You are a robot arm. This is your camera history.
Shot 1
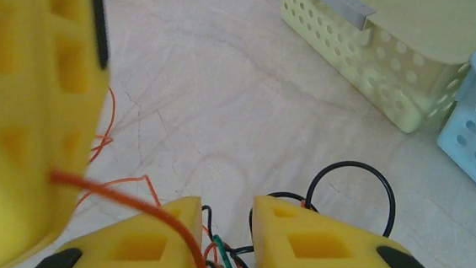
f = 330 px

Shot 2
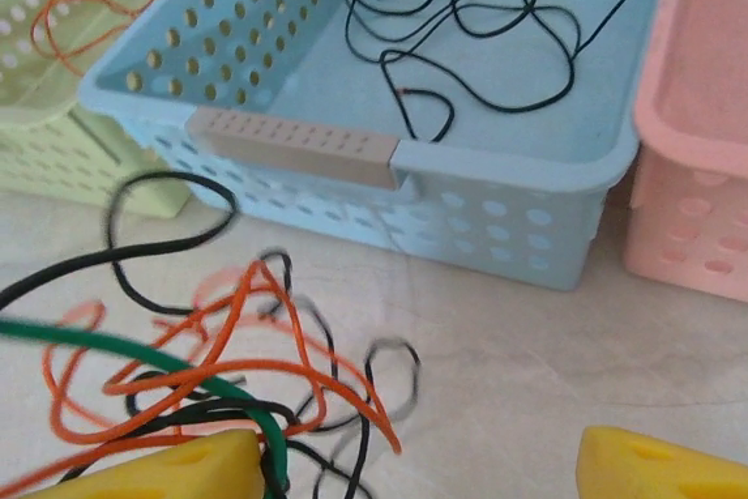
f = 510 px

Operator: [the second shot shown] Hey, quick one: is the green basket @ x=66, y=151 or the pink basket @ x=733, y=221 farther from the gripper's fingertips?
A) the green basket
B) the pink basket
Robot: A
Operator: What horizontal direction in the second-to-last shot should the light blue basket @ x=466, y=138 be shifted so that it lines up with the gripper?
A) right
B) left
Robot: B
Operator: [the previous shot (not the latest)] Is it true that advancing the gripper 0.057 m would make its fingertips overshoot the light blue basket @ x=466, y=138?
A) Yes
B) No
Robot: B
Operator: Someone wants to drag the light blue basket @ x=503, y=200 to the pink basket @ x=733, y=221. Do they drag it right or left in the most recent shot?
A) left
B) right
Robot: B
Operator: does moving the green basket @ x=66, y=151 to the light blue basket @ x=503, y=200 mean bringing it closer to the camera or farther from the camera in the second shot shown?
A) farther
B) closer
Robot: B
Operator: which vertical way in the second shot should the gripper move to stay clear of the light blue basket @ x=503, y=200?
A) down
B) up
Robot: A
